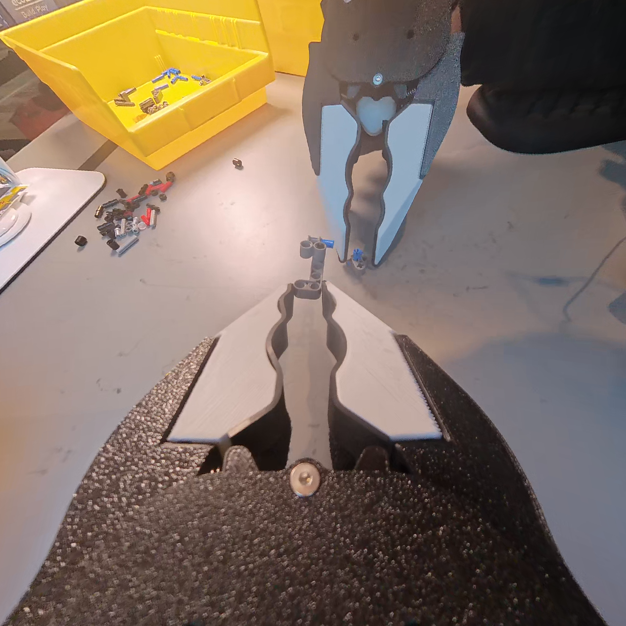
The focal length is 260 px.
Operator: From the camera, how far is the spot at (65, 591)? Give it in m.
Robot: approx. 0.041m
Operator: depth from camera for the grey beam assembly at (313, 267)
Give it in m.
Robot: approx. 0.154m
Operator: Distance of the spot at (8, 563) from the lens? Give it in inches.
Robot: approx. 5.7in
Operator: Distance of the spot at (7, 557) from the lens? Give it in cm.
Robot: approx. 14.5cm
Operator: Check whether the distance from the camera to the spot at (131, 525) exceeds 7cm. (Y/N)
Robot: N
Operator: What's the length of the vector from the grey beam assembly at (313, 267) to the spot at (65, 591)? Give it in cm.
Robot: approx. 13.9cm
